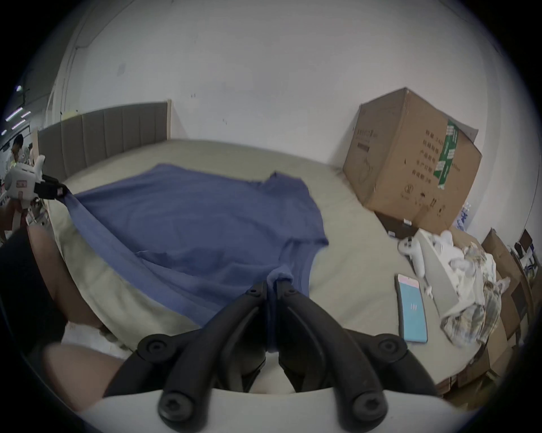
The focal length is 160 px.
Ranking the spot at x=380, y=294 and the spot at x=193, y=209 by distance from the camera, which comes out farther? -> the spot at x=193, y=209
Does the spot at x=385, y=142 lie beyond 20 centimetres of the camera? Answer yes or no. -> yes
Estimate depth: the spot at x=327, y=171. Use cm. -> 88.1 centimetres
